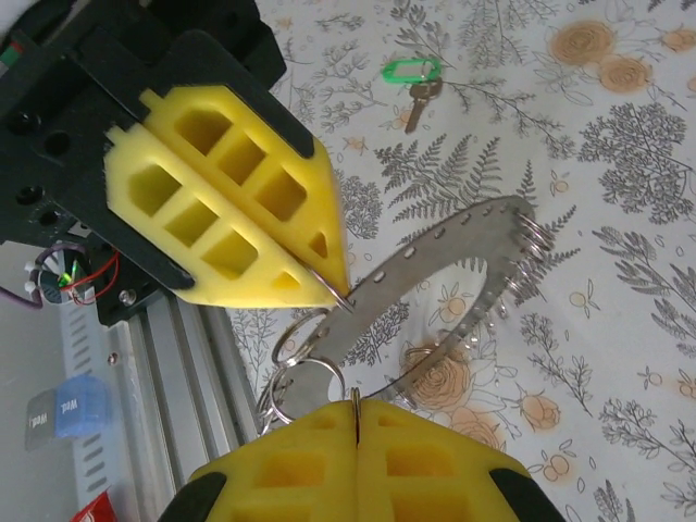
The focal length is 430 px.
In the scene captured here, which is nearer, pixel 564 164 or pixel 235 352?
pixel 564 164

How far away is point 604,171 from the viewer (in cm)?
25.8

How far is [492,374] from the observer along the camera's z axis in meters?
0.238

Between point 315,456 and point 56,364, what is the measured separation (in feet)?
1.274

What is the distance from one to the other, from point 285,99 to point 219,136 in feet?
0.995

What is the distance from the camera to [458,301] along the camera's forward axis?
260mm

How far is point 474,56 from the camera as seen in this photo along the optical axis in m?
0.326

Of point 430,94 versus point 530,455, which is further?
point 430,94

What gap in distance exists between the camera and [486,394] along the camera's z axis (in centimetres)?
23.5

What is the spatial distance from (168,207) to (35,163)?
1.48 inches

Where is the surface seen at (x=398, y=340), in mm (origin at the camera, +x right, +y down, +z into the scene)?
(29, 50, 264)

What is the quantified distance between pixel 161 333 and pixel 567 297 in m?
0.291

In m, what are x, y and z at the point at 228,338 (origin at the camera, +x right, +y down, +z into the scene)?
(-0.090, 0.058, 0.313)

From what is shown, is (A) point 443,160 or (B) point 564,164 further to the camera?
(A) point 443,160

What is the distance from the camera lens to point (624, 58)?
281mm

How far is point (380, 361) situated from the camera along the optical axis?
0.264m

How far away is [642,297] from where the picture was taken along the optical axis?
0.226 meters
